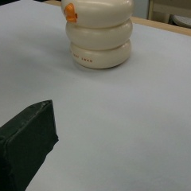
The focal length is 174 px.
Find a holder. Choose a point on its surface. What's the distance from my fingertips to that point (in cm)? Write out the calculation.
Where the fingertips would meet: pixel (133, 105), depth ≈ 11.2 cm
Holder: pixel (99, 36), depth ≈ 23.5 cm
Forward = object depth - fingertip depth = 23.5 - 11.2 = 12.3 cm
Right of the fingertips ≈ -3.7 cm
Down from the fingertips ≈ -8.7 cm
Total distance = sqrt(forward^2 + right^2 + down^2) = sqrt(12.3^2 + (-3.7)^2 + (-8.7)^2) = 15.5 cm
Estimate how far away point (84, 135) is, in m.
0.19
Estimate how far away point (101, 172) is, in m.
0.16
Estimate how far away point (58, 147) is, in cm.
17.6
